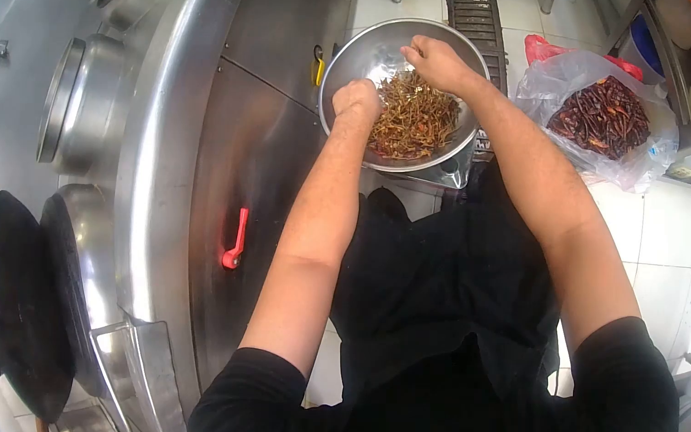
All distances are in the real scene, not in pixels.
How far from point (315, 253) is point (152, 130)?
0.247m

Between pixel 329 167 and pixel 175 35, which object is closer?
pixel 175 35

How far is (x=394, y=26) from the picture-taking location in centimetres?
48.8

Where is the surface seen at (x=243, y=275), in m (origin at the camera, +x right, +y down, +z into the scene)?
(-0.169, 0.098, 0.439)

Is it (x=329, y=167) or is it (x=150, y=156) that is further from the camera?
(x=329, y=167)

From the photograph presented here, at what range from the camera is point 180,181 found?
28.4cm

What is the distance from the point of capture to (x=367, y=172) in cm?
92.0

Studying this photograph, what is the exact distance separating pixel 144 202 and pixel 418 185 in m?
0.768

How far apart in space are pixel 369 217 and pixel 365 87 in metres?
0.237

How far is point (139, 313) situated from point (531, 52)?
0.794 meters

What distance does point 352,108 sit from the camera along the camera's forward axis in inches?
17.53

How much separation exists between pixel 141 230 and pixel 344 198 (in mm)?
270

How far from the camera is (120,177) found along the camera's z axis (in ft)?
0.828

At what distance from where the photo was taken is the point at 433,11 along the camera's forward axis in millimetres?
853

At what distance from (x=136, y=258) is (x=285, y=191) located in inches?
12.14

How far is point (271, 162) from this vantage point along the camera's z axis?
472 millimetres

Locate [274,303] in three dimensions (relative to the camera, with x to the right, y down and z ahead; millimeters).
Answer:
(-81, 99, 302)

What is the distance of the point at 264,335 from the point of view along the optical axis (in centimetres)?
27.0

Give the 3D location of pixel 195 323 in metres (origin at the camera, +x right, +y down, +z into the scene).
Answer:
(-0.215, 0.154, 0.341)

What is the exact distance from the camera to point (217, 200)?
36.9 cm
